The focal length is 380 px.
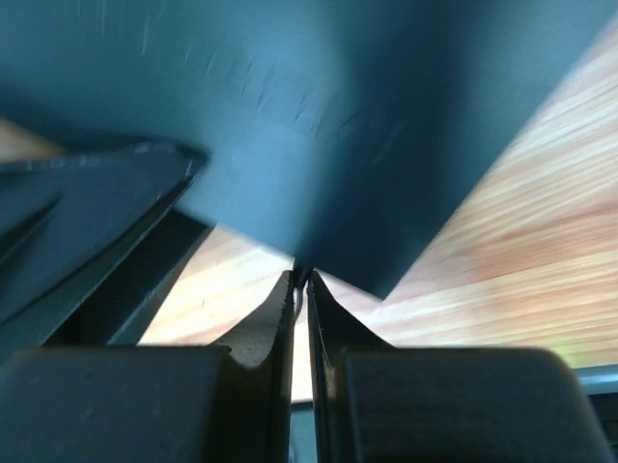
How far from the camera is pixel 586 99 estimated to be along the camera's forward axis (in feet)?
0.312

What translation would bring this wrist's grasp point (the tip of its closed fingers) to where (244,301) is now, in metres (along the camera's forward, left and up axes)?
(0.030, 0.028, -0.014)

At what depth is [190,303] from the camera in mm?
191

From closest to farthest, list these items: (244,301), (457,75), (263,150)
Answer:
(457,75)
(263,150)
(244,301)

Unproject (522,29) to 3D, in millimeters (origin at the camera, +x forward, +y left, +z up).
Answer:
(69, -41, 38)

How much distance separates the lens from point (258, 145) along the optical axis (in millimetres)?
98

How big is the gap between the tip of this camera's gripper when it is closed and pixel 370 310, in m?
0.034

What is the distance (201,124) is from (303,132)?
2.8 cm

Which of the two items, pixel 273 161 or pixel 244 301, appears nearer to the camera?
pixel 273 161

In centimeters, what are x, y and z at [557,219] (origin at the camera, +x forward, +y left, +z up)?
(11.6, -7.9, 0.3)

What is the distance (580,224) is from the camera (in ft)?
0.377

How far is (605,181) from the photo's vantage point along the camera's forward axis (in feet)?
0.346

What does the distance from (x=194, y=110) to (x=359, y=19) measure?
4.6 cm

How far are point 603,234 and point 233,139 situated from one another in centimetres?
11.6

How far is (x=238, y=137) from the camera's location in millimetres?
98

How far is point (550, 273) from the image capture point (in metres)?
0.128

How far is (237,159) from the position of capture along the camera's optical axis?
102 millimetres

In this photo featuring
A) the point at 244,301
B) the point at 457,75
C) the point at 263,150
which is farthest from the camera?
the point at 244,301

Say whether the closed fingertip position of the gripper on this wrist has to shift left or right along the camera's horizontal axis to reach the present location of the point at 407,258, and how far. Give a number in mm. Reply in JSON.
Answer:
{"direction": "right", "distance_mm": 32}

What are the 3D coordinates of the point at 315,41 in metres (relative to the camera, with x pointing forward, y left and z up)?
(0.080, -0.002, 0.040)

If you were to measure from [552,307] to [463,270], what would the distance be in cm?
3.5

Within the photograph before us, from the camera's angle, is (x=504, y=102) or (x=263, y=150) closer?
(x=504, y=102)

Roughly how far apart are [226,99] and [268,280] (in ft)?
0.301

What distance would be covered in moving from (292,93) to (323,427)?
2.76 inches

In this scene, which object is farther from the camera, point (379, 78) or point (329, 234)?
point (329, 234)

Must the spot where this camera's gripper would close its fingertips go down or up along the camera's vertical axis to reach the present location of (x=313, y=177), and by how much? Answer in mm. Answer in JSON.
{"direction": "up", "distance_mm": 34}

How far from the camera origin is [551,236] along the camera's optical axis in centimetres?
12.0
